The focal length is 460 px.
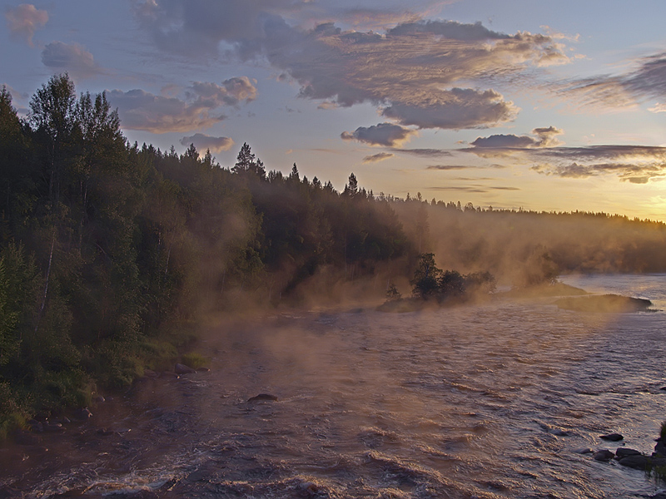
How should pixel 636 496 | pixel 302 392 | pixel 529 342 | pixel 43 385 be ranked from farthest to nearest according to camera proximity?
pixel 529 342 → pixel 302 392 → pixel 43 385 → pixel 636 496

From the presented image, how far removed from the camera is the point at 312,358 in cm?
3453

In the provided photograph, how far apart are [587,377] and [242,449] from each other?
877 inches

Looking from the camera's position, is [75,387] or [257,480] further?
[75,387]

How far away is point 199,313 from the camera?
1715 inches

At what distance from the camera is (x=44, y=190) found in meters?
26.7

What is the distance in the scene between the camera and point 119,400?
23859mm

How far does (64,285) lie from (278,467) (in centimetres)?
1653

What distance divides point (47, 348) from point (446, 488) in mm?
19338

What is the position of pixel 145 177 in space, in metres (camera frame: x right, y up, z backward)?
(-14.77, 5.67, -36.47)

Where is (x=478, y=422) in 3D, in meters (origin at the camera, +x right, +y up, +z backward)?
(6.66, -7.92, -21.25)

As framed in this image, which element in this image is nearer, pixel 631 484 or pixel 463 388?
pixel 631 484

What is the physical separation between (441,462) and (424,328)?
105 feet

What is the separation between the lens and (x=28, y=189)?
2562 centimetres

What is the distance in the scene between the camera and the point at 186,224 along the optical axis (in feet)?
152

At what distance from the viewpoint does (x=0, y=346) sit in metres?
20.0

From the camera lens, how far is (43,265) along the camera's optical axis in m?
24.3

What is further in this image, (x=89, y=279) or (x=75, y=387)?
(x=89, y=279)

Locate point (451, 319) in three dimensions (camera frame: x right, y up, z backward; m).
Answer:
(14.13, -8.38, -55.19)

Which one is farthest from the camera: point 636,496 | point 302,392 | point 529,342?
point 529,342

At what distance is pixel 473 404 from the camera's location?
2367cm

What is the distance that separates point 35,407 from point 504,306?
5984 centimetres

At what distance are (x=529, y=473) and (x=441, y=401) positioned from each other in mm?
7769
